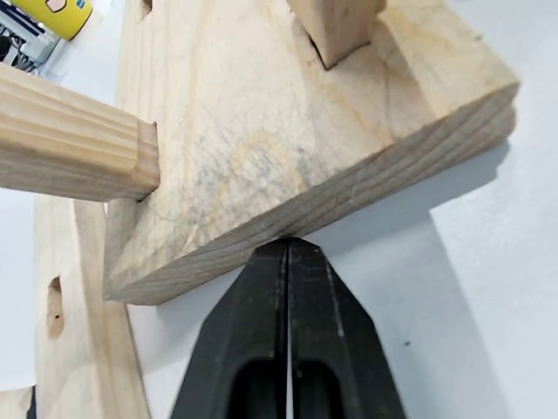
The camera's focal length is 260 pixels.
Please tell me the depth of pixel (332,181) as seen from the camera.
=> 2.8 in
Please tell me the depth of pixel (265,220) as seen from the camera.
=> 3.2 in
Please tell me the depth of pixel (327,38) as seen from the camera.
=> 2.7 in
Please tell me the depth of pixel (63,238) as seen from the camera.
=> 6.2 in
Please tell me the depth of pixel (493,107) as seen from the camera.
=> 2.4 in
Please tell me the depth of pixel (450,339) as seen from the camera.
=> 2.8 in
